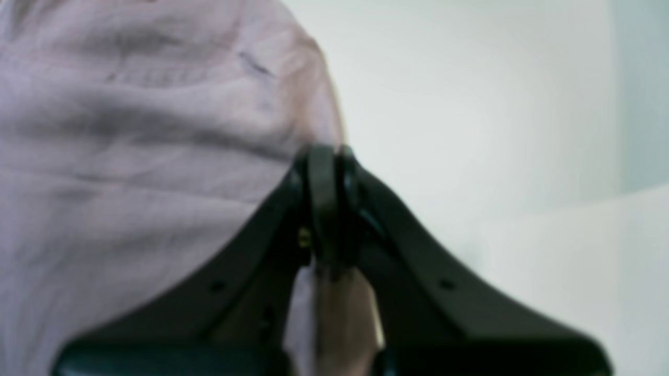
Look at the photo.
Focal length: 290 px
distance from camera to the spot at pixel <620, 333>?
The depth is 9 centimeters.
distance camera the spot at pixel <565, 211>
It's roughly 10 centimeters from the lens.
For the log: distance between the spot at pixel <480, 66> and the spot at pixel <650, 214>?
8 centimeters
